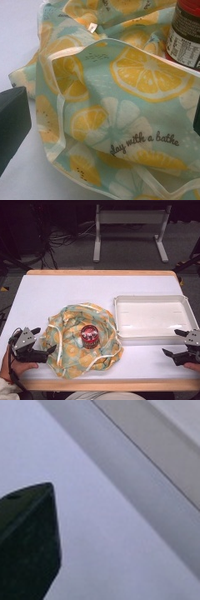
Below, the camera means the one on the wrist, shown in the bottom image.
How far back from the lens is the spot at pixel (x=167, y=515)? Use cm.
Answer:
About 16.3 cm.
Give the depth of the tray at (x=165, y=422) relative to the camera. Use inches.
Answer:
About 5.7 in.
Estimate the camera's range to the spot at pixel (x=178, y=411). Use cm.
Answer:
Its depth is about 19.8 cm.
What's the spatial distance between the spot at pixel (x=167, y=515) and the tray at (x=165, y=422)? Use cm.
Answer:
It's about 4.2 cm.
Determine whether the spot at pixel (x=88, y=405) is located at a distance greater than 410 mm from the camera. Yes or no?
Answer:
no
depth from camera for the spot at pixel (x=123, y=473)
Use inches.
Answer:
The camera is 7.0 in from the spot at pixel (x=123, y=473).
